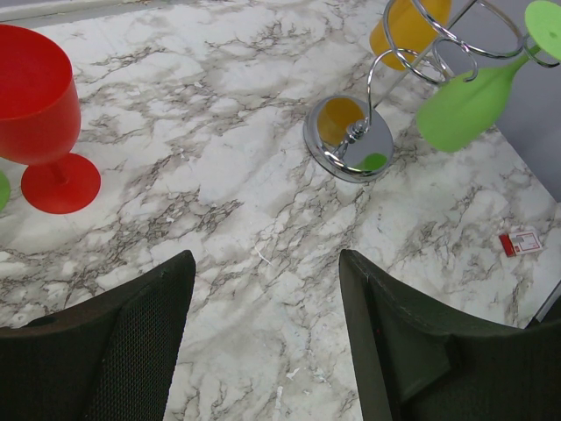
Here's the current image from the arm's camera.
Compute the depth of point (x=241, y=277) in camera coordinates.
I'd estimate 40.2cm.
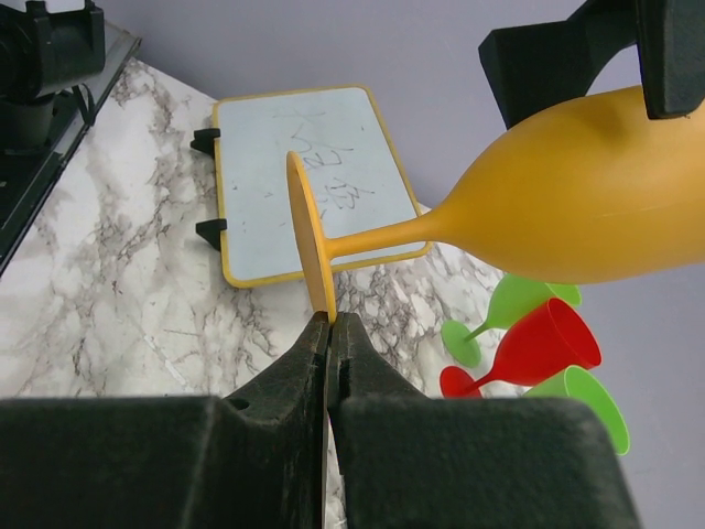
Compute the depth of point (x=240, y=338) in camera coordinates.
I'd estimate 41.1cm.
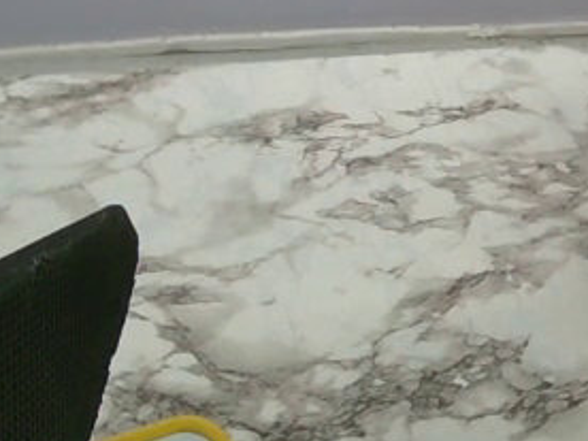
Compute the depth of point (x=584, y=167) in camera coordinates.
I'd estimate 61.8cm.
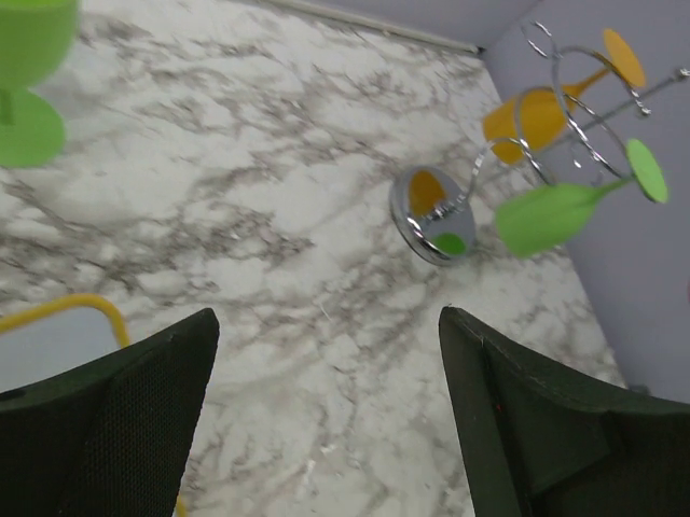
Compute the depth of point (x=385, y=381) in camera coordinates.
I'd estimate 46.0cm.
